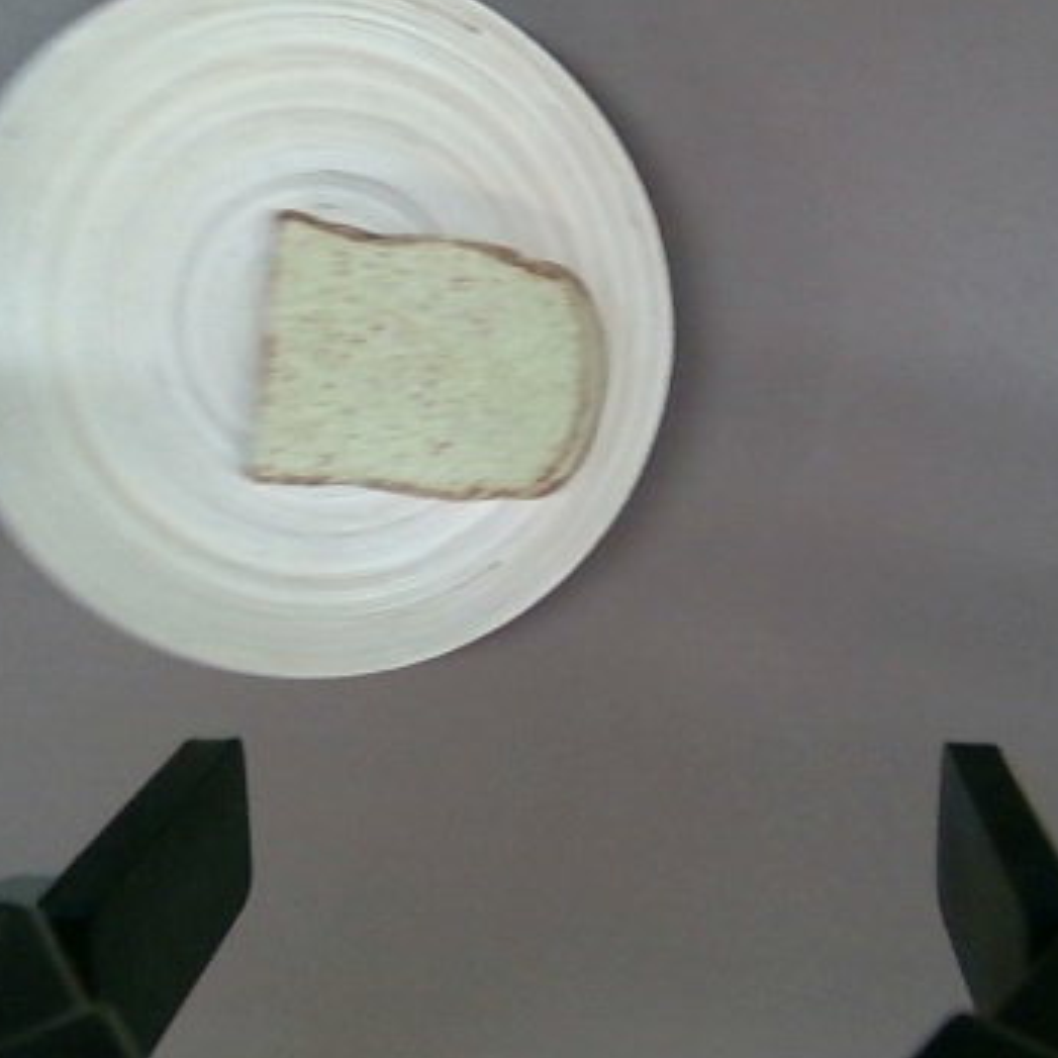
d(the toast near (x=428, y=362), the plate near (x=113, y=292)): 14.1 centimeters
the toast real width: 14.7 centimeters
